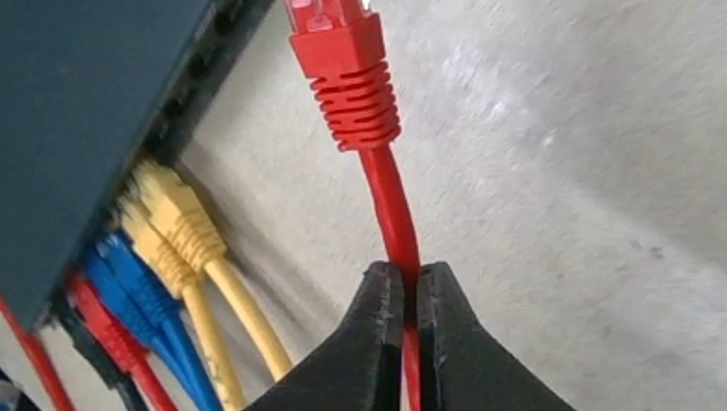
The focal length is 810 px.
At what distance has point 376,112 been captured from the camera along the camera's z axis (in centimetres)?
13.4

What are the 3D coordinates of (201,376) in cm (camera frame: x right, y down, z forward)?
(-4.9, 5.2, 25.1)

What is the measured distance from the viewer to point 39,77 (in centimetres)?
23.3

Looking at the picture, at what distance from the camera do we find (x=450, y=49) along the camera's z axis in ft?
0.603

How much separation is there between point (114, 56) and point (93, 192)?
43 mm

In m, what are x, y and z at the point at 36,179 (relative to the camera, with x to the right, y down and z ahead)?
(-0.098, -0.008, 0.250)

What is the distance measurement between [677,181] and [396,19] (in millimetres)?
74

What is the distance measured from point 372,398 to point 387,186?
0.058m

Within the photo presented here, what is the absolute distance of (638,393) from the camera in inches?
7.17

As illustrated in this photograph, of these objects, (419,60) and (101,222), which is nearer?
(419,60)

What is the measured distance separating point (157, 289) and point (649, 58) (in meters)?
0.159

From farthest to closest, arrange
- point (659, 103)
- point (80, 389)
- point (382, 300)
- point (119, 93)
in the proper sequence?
point (80, 389) → point (119, 93) → point (659, 103) → point (382, 300)

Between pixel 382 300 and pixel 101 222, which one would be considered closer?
pixel 382 300

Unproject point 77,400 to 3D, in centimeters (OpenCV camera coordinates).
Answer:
(-11.2, 7.7, 32.6)

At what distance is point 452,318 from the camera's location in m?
0.111

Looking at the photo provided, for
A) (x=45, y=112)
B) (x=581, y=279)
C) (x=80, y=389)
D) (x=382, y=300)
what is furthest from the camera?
(x=80, y=389)

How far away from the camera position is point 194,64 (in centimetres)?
20.6

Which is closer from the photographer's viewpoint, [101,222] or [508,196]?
[508,196]

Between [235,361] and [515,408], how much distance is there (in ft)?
0.619

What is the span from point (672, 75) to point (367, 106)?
0.066m

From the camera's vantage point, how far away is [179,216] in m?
0.230

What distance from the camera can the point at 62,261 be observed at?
0.841 feet

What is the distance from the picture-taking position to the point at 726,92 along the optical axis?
5.96 inches
